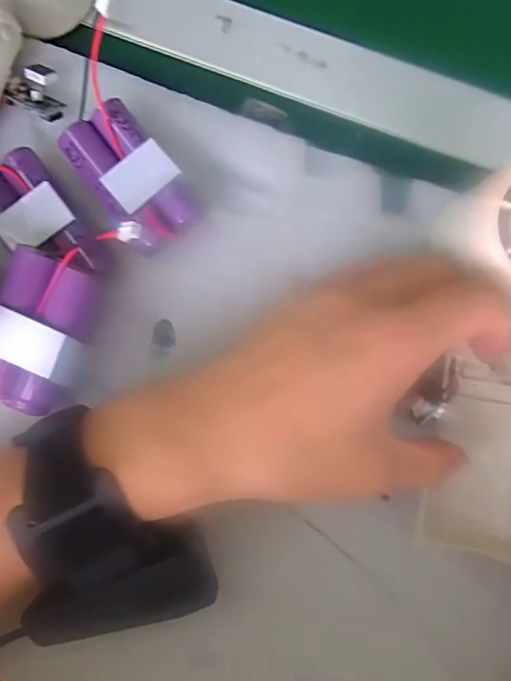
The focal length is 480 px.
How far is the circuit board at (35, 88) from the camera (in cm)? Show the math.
Edges: (7, 81), (66, 107)
Physical span: about 3.0 cm
Span in the image = sqrt((66 - 7)^2 + (107 - 81)^2) = 64 px
Distance from the camera = focal length * physical span / span in the image = 480 * 3.0 / 64 = 22.5 cm
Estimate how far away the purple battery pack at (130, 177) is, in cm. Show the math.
Edges: (93, 110), (184, 232)
Physical span: about 7.0 cm
Span in the image = sqrt((184 - 93)^2 + (232 - 110)^2) = 152 px
Distance from the camera = focal length * physical span / span in the image = 480 * 7.0 / 152 = 22.1 cm
